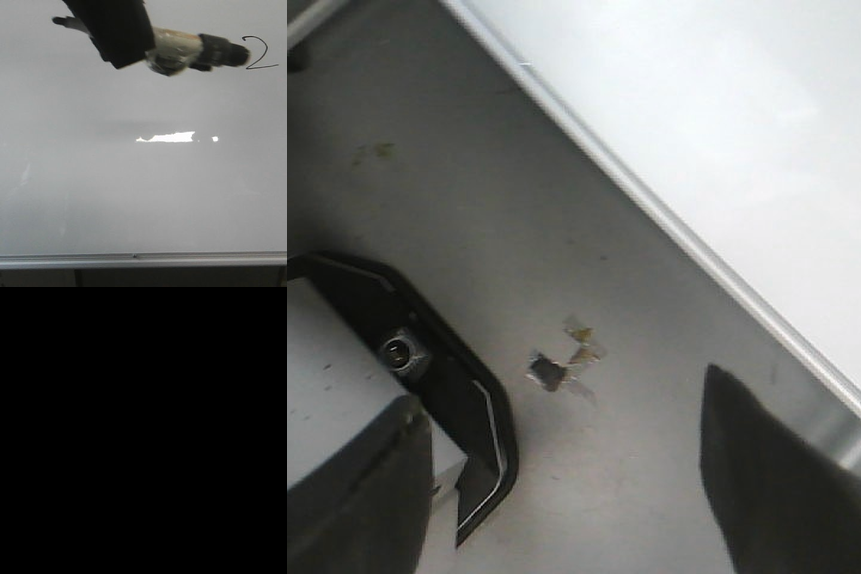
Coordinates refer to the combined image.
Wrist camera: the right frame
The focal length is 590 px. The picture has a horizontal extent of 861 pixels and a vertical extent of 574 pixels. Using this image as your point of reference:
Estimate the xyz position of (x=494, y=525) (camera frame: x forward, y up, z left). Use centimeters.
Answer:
(101.4, -40.5, 13.6)

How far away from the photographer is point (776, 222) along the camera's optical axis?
367mm

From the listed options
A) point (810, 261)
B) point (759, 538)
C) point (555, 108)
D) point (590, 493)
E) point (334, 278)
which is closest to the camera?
point (759, 538)

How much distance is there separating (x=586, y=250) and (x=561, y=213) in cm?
8.3

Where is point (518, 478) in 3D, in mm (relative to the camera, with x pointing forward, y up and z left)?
(1022, -330, 96)

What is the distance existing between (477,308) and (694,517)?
517mm

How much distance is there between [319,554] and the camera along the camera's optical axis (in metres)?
0.066

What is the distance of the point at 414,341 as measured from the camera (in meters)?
0.899

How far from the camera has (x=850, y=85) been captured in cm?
29.8

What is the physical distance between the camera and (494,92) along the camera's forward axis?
1.104 metres

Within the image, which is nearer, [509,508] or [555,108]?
[555,108]

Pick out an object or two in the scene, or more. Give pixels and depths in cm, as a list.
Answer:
- whiteboard (754,108): 33.5 cm

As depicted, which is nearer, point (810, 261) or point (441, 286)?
point (810, 261)

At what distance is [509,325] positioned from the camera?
1054 millimetres

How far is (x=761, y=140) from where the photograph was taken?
1.127 ft

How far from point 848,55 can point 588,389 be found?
2.670 feet

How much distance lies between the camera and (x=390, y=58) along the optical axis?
1112 millimetres

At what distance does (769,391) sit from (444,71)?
83.6 centimetres
